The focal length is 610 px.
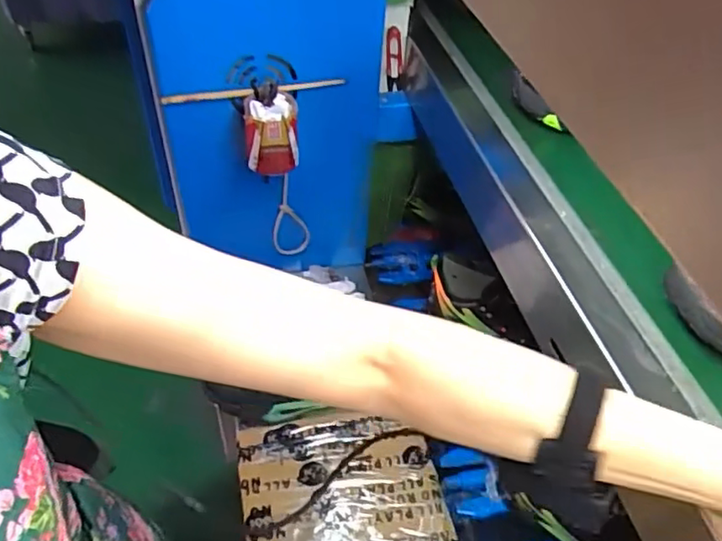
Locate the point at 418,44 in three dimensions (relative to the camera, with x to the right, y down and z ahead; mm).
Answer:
(78, -303, 815)

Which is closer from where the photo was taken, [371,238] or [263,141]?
[263,141]

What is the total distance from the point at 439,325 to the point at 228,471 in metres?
1.128

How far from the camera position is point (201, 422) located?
1411 mm

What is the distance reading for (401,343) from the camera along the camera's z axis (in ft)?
1.236

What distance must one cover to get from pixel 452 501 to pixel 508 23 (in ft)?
2.071

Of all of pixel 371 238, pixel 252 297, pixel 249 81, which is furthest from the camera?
pixel 371 238

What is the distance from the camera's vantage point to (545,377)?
1.166 ft

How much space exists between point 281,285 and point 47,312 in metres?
0.129

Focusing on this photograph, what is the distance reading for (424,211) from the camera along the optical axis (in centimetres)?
111.5

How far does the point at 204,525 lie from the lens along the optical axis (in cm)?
132.0

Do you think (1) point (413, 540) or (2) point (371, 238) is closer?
(1) point (413, 540)

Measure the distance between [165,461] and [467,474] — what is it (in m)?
0.826

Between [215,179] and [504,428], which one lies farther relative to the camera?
[215,179]

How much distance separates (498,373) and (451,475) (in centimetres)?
50.6

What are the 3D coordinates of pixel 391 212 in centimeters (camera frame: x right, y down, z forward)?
(5.2, -10.0, 104.0)

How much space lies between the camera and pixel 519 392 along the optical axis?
1.159 feet

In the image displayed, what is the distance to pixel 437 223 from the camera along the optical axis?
1131 millimetres

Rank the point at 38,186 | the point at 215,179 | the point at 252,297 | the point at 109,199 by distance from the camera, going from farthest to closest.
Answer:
the point at 215,179
the point at 252,297
the point at 109,199
the point at 38,186

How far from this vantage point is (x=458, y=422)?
1.201 feet

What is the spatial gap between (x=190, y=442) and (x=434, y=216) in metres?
0.772

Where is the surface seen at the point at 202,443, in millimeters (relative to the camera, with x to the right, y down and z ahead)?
(-364, 395, 1394)

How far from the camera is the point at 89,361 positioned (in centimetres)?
141.6
